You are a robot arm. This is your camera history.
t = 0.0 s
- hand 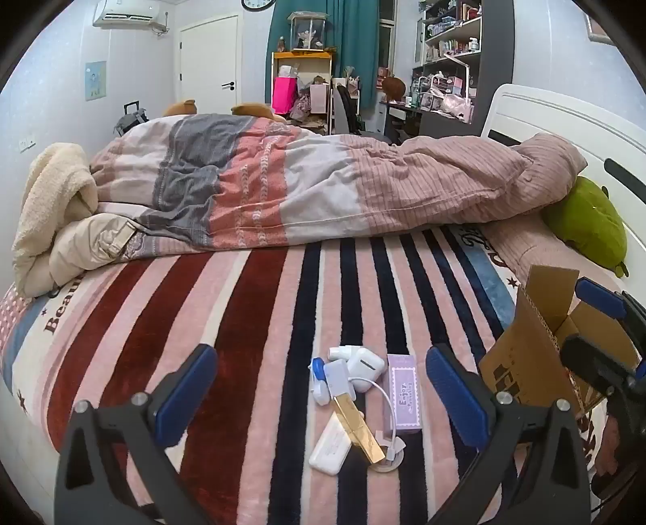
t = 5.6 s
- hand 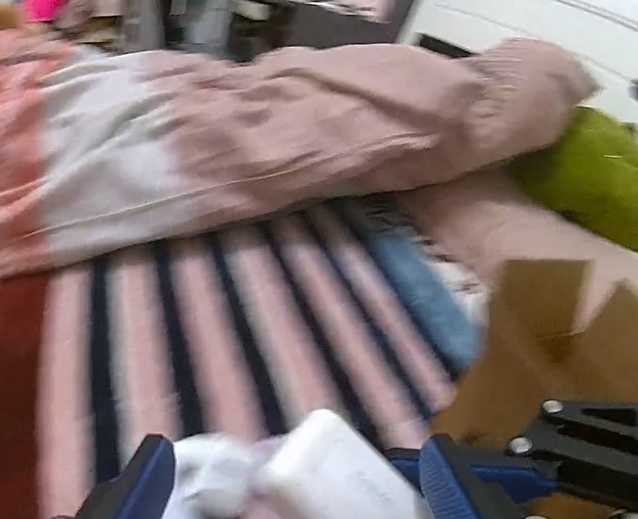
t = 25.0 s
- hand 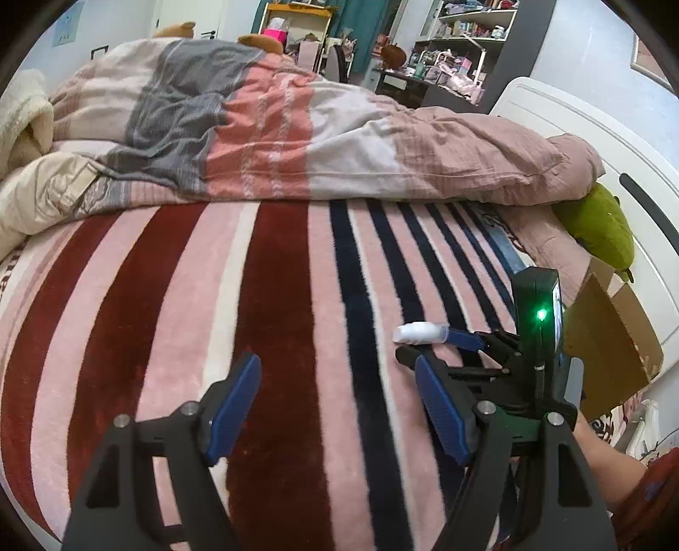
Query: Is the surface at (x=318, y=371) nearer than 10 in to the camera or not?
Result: Yes
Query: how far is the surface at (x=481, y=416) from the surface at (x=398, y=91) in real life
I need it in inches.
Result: 76.9 in
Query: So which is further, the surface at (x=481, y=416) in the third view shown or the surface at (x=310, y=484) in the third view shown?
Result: The surface at (x=310, y=484) in the third view shown
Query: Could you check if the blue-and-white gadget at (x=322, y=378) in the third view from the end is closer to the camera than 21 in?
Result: Yes
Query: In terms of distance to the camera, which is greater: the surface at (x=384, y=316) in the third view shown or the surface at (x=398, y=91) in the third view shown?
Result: The surface at (x=398, y=91) in the third view shown
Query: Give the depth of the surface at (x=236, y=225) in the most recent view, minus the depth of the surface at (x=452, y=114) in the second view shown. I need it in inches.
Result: -8.6 in
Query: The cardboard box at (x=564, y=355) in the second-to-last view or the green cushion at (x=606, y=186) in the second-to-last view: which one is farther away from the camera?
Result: The green cushion
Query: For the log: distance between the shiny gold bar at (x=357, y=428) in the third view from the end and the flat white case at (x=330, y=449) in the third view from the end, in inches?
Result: 1.5 in
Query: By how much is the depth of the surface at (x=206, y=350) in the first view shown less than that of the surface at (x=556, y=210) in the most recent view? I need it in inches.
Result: 18.8 in
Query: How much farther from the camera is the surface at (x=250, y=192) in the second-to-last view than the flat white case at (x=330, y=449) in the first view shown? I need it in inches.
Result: 11.3 in
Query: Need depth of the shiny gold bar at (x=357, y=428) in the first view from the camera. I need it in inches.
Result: 8.6 in
